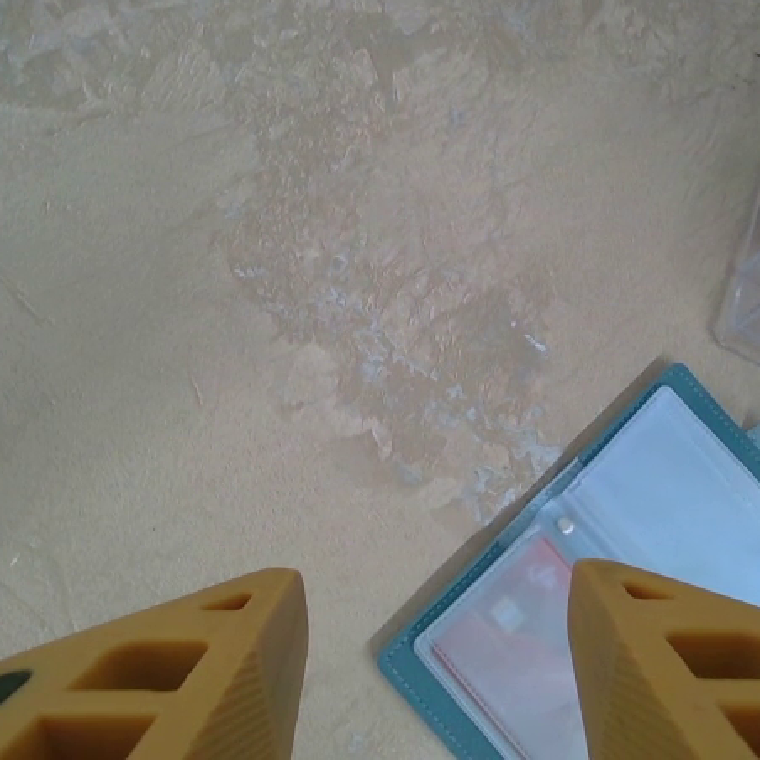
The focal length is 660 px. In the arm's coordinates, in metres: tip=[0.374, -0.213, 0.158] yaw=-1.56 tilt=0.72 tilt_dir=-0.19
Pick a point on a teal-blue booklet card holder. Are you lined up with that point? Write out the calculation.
Teal-blue booklet card holder: pixel (675, 495)
Where the gripper would land, going straight down: (359, 546)
Error right in the image ≈ 0.117 m
Error up in the image ≈ 0.020 m
Image right, in the arm's axes = (cos(yaw), sin(yaw)) = (cos(-1.56), sin(-1.56)) = (0.011, -1.000)
Image up, in the arm's axes = (-sin(yaw), cos(yaw)) = (1.000, 0.011)
Move = error right × image right + error up × image up = 0.117 × (0.011, -1.000) + 0.020 × (1.000, 0.011) = (0.021, -0.117) m
New position = tip + move = (0.374, -0.213) + (0.021, -0.117) = (0.395, -0.330) m
Length of the move = √(0.021² + (-0.117)²) = 0.119 m
Lined up (within 0.02 m)? 0.119 ≥ 0.02, so no
